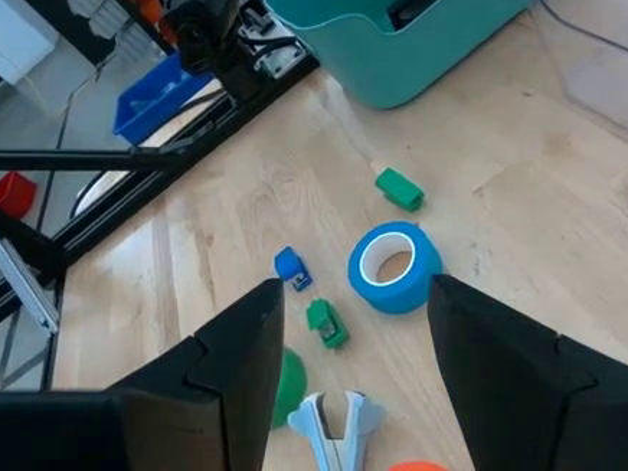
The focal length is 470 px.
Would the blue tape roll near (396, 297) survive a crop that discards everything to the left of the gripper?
yes
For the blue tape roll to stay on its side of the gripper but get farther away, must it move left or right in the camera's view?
right
